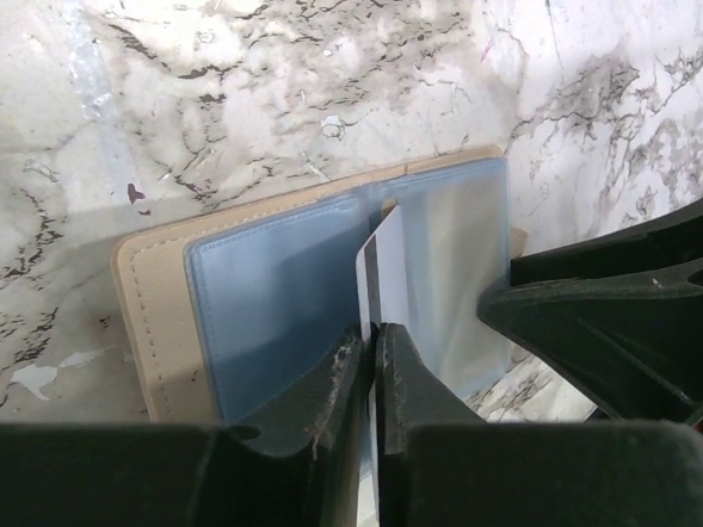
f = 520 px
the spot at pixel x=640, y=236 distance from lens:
188 millimeters
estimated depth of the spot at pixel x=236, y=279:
139 millimeters
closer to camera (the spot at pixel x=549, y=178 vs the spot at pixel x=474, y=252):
The spot at pixel x=474, y=252
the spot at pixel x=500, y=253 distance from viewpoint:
207 millimeters
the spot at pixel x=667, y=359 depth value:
164 millimeters
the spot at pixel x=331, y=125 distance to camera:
159 millimeters
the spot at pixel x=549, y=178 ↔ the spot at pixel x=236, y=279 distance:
172 millimeters
